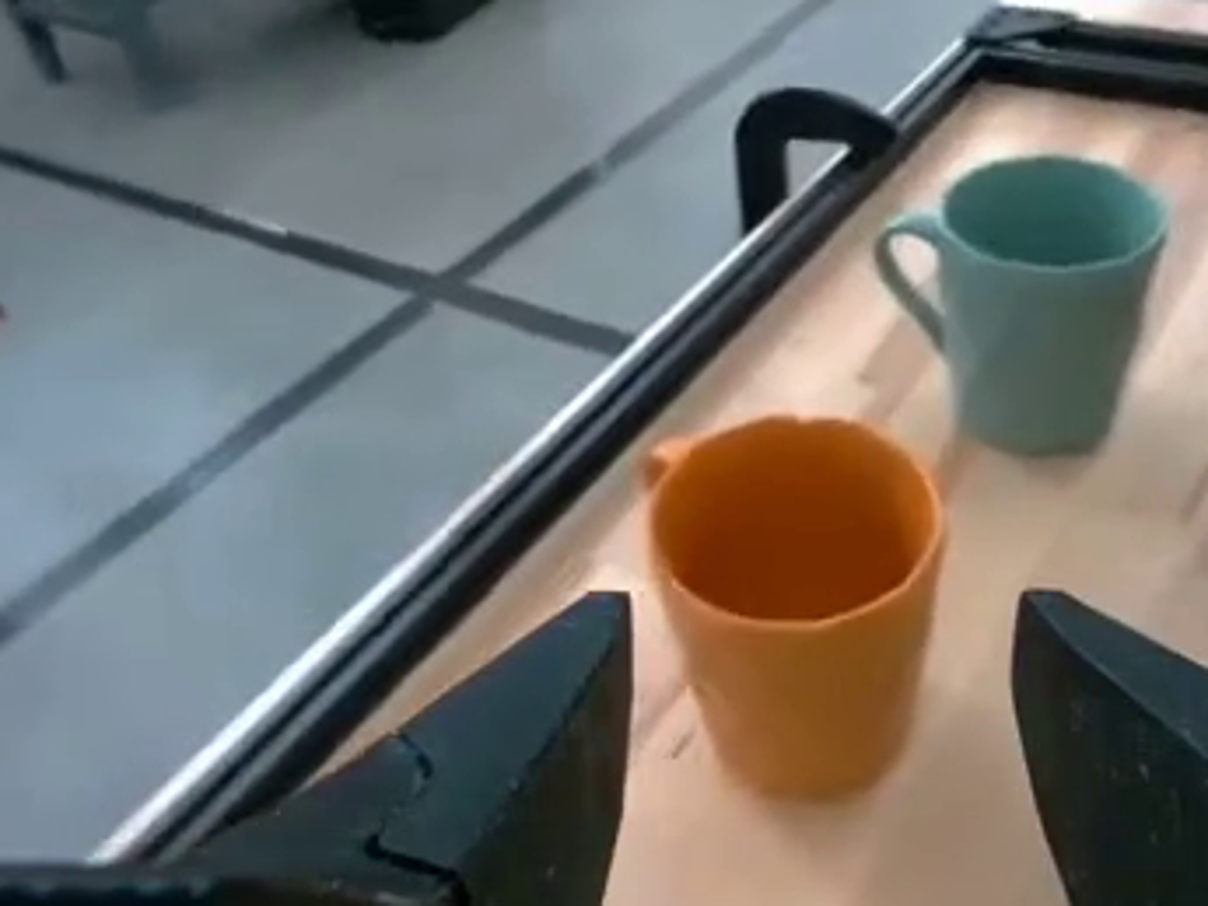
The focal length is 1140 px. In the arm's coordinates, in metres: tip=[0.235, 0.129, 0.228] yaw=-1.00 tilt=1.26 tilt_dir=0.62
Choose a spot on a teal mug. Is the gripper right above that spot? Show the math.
Teal mug: at (1045, 299)
Spot straight below the gripper: below the picture
Error right in the picture ≈ 0.084 m
Error up in the picture ≈ 0.292 m
Picture right, in the arm's axes = (cos(yaw), sin(yaw)) = (cos(-1.00), sin(-1.00)) = (0.540, -0.841)
Picture up, in the arm's axes = (-sin(yaw), cos(yaw)) = (0.841, 0.540)
Move = error right × picture right + error up × picture up = 0.084 × (0.540, -0.841) + 0.292 × (0.841, 0.540) = (0.291, 0.087) m
New position = tip + move = (0.235, 0.129) + (0.291, 0.087) = (0.526, 0.216) m
Length of the move = √(0.291² + 0.087²) = 0.304 m
Lined up (within 0.02 m)? 0.304 ≥ 0.02, so no
